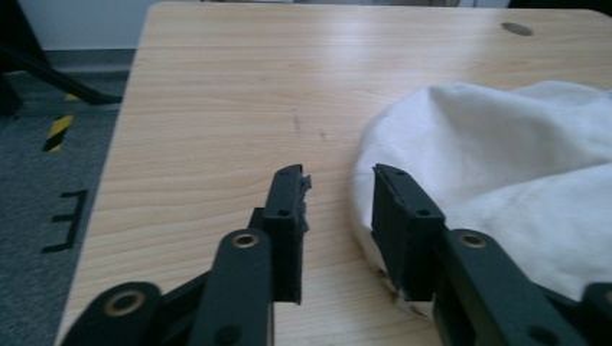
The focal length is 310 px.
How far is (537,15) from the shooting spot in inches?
21.59

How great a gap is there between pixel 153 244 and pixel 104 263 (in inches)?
1.06

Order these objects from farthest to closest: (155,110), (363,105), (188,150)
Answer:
(363,105)
(155,110)
(188,150)

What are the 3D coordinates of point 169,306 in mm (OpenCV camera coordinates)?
(-26, 26, 60)

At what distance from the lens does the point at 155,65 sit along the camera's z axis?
321 mm

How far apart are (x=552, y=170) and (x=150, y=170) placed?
257mm

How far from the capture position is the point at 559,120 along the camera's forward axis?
0.569ft

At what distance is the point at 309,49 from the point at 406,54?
12.5 centimetres

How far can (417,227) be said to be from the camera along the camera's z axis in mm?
74

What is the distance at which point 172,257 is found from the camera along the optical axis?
0.185 m

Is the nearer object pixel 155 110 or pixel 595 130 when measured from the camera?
pixel 595 130

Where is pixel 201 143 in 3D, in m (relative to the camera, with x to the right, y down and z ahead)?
(-0.084, -0.024, 0.252)

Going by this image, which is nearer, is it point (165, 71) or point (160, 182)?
point (160, 182)

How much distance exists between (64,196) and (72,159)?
0.162 metres

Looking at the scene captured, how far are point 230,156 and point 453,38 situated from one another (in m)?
0.383

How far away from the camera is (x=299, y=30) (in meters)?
0.410

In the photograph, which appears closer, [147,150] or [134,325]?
[134,325]

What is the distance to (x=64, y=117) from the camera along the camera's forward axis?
1.179m

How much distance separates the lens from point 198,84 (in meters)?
0.307

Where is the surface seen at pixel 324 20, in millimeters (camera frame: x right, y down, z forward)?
(25, -215, 440)

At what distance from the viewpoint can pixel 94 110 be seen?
1220mm

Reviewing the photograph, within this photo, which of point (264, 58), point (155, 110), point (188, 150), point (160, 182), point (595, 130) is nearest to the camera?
point (595, 130)

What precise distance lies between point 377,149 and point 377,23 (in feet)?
1.042
